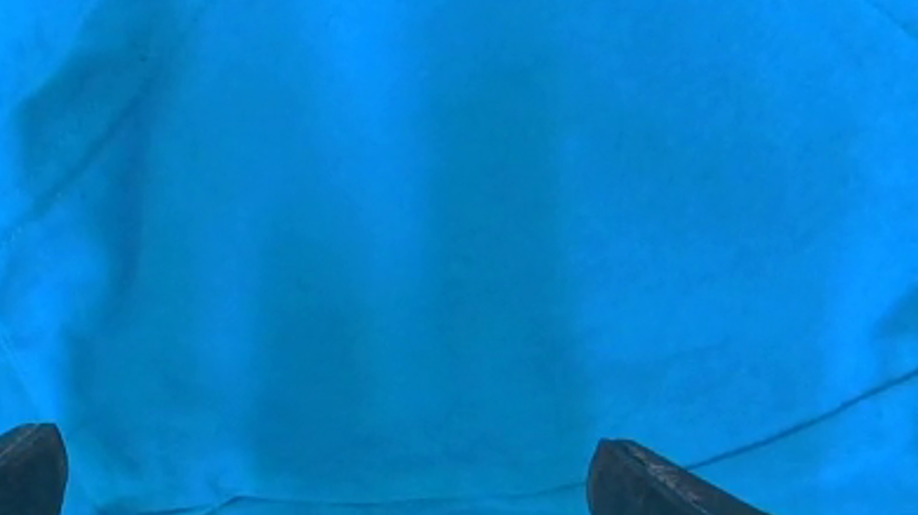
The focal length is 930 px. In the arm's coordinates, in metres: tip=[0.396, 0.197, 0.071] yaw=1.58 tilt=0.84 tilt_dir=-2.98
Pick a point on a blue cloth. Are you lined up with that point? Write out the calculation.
Blue cloth: pixel (347, 151)
Spot straight below the gripper: (360, 428)
Error right in the image ≈ -0.003 m
Error up in the image ≈ 0.057 m
Image right, in the arm's axes = (cos(yaw), sin(yaw)) = (cos(1.58), sin(1.58)) = (-0.009, 1.000)
Image up, in the arm's axes = (-sin(yaw), cos(yaw)) = (-1.000, -0.009)
Move = error right × image right + error up × image up = -0.003 × (-0.009, 1.000) + 0.057 × (-1.000, -0.009) = (-0.057, -0.004) m
Target = tip + move = (0.396, 0.197) + (-0.057, -0.004) = (0.339, 0.193) m
Length of the move = √((-0.057)² + (-0.004)²) = 0.057 m
Lined up (within 0.02 m)? 0.057 ≥ 0.02, so no
